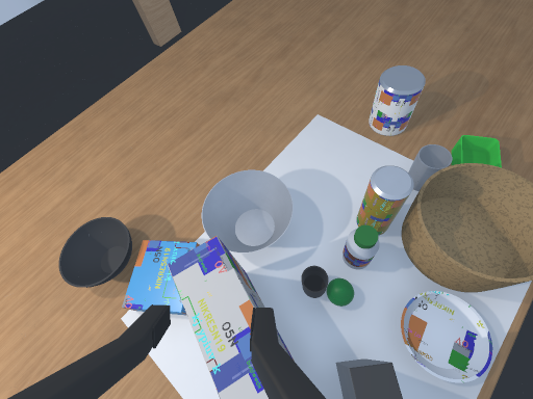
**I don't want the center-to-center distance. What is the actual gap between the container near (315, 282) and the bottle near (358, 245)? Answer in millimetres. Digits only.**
43

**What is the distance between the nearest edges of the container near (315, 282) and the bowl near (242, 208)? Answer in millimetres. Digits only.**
58

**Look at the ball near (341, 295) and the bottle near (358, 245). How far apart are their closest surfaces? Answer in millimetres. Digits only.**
27

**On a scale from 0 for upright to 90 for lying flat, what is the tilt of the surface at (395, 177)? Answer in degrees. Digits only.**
90

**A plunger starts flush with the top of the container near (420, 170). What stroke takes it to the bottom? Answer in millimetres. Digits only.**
67

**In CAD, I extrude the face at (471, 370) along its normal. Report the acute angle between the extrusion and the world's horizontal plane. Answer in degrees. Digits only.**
37

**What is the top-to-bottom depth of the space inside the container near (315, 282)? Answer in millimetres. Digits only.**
45

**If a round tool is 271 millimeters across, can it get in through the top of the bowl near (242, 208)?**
no

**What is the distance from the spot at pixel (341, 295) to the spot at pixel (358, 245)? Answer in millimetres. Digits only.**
76

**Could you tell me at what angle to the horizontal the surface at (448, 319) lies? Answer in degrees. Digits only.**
0

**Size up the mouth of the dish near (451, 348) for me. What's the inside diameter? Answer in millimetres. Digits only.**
103

